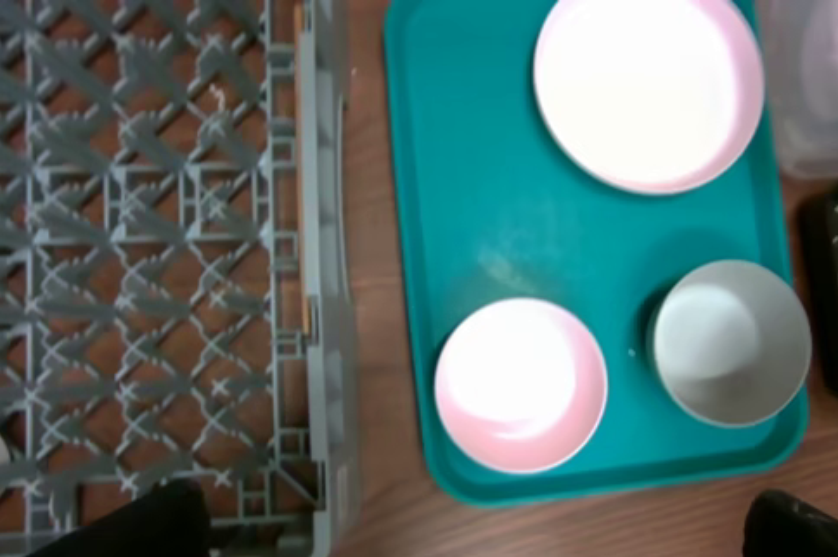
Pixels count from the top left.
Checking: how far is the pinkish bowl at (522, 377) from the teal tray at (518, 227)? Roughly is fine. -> 12 cm
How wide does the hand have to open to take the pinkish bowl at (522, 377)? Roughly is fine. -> 12 cm
